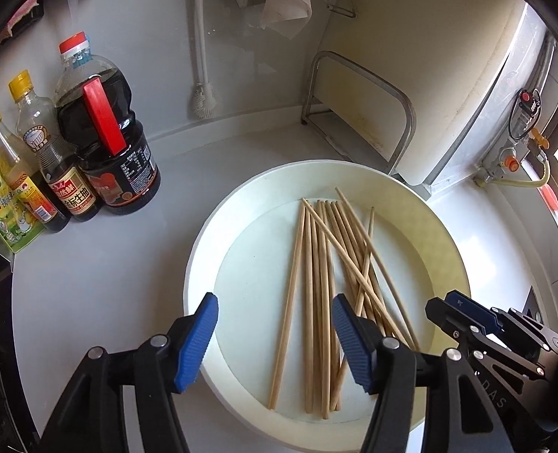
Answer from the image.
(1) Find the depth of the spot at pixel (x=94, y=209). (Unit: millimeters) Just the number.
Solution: 273
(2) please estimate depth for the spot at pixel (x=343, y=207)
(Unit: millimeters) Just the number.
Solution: 287
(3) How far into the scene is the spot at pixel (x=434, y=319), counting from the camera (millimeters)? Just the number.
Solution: 132
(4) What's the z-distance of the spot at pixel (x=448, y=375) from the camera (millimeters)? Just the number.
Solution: 49
